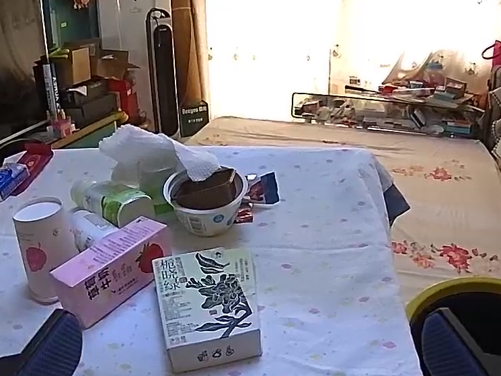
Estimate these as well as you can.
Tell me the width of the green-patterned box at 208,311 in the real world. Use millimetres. Approximately 77 mm.
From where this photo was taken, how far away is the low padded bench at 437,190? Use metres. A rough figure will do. The low padded bench at 437,190 sits about 1.71 m away.
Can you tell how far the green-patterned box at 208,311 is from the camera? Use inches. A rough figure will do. The green-patterned box at 208,311 sits about 12 in away.
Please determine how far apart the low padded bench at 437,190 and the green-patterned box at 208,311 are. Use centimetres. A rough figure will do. It comes to 165 cm.
